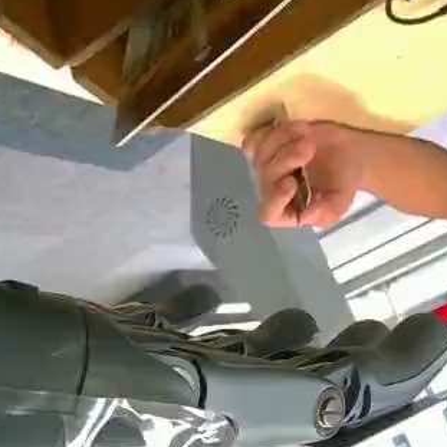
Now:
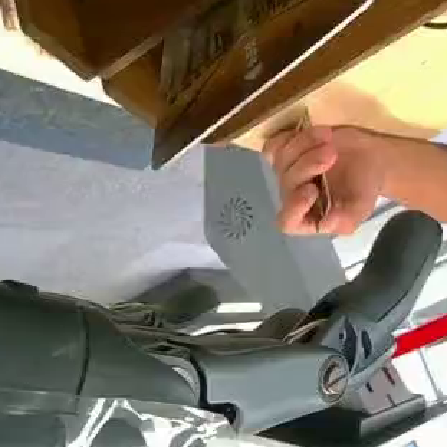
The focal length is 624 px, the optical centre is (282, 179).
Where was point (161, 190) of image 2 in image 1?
[148, 192]
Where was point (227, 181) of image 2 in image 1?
[213, 181]
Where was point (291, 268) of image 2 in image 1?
[279, 268]
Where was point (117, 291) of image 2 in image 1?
[108, 291]
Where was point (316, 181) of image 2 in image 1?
[296, 174]
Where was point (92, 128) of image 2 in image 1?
[78, 129]
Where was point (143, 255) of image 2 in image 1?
[132, 257]
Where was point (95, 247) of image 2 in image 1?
[84, 250]
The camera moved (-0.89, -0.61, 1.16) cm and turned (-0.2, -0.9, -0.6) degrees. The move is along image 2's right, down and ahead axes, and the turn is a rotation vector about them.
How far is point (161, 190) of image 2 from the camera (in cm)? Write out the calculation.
Match in image 1: (148, 192)
Lens distortion: small
With the camera's turn undone = (148, 192) rotated by (0.2, 0.9, 0.6) degrees = (158, 188)
Disparity in x = 158 - 161 = -3 px, too small to triangulate
Estimated depth ≈ 235.0 cm
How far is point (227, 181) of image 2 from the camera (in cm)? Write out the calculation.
Match in image 1: (213, 181)
Lens distortion: small
With the camera's turn undone = (213, 181) rotated by (0.2, 0.9, 0.6) degrees = (223, 178)
Disparity in x = 223 - 227 = -4 px, too small to triangulate
Estimated depth ≈ 138.8 cm
